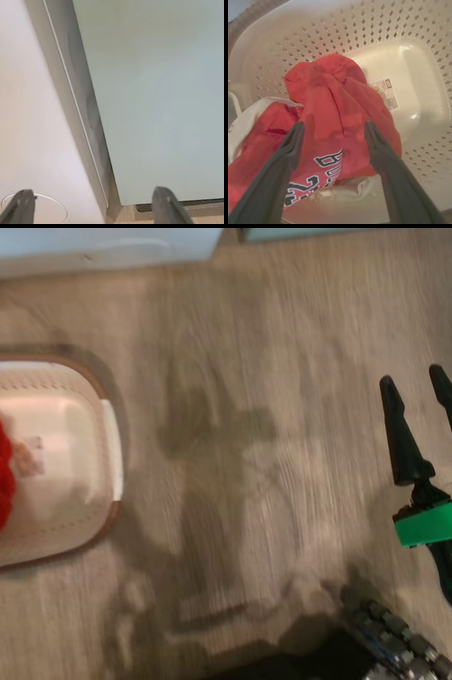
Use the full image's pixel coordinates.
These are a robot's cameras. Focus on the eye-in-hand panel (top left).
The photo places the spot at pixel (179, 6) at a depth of 25.8 centimeters.
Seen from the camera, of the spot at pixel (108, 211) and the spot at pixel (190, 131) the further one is the spot at pixel (108, 211).
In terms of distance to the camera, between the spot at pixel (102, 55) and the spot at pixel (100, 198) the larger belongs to the spot at pixel (100, 198).
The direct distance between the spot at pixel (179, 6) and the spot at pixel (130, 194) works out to 27.6 centimeters.
